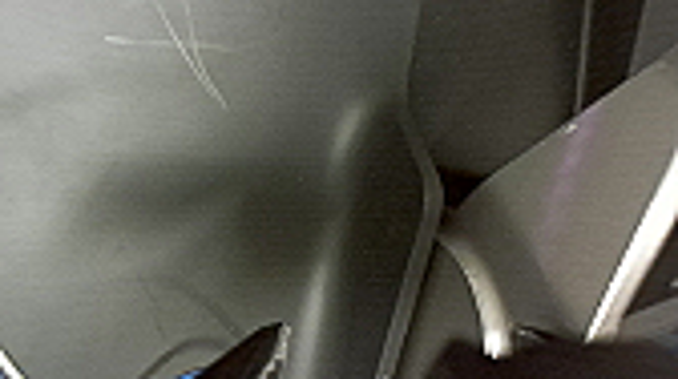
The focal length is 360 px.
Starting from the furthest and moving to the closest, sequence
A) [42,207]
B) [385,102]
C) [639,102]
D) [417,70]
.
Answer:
[417,70]
[385,102]
[42,207]
[639,102]

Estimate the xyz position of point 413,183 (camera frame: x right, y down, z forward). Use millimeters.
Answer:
(36, -7, 164)

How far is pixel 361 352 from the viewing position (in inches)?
7.29

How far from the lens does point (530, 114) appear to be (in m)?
0.268

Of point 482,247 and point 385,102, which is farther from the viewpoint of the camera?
point 385,102

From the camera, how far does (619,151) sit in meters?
0.120

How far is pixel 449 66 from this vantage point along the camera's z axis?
0.773ft

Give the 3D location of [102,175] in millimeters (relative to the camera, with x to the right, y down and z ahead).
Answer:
(-95, -10, 149)

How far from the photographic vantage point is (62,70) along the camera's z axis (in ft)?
0.454

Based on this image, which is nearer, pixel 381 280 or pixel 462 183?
pixel 381 280

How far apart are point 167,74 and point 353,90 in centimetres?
8.5

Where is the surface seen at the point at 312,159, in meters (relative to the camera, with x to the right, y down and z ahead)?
(-0.010, -0.020, 0.180)

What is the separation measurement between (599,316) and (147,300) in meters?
0.176

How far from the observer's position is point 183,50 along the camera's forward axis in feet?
0.500

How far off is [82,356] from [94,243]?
0.050 metres

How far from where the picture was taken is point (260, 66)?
0.165 metres

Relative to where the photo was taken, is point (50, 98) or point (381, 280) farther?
point (381, 280)

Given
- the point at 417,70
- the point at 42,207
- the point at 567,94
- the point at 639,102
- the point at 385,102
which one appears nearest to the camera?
the point at 639,102

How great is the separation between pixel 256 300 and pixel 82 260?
7.7cm

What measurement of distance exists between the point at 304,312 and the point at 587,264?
12.8cm

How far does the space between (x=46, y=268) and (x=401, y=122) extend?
0.547 feet

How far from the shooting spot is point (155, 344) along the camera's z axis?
6.57 inches

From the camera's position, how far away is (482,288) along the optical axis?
0.490ft
